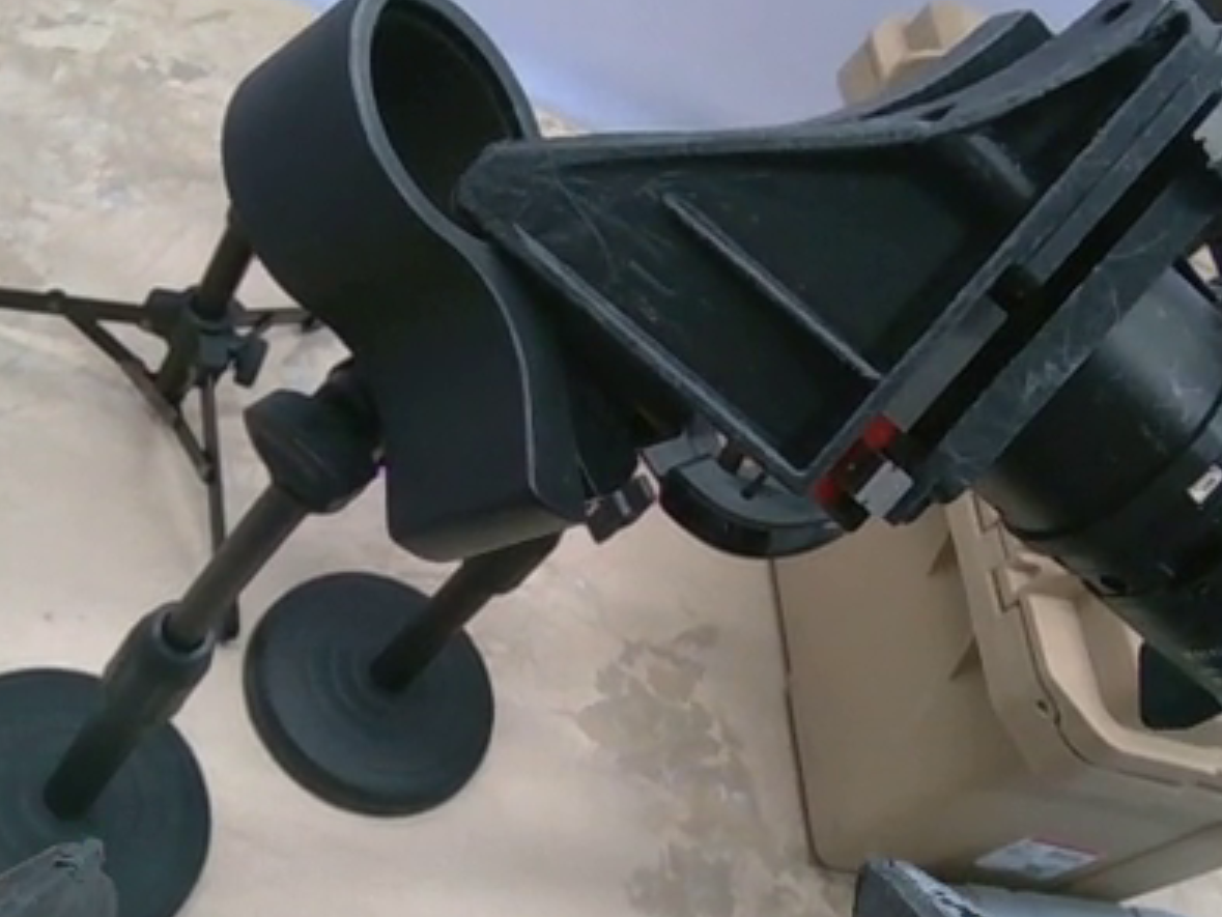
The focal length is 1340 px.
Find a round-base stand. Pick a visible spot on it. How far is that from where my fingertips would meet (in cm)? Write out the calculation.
Where the fingertips would meet: at (483, 878), depth ≈ 14.8 cm
Round-base stand: at (384, 747), depth ≈ 54.5 cm
Forward = object depth − fingertip depth = 54.5 − 14.8 = 39.7 cm
Right of the fingertips ≈ -6.2 cm
Down from the fingertips ≈ 1.2 cm
Total distance = √(forward² + right² + down²) = √(39.7² + (-6.2)² + 1.2²) = 40.2 cm
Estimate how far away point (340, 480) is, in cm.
27.0
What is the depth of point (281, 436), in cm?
26.8
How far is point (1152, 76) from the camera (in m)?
0.208
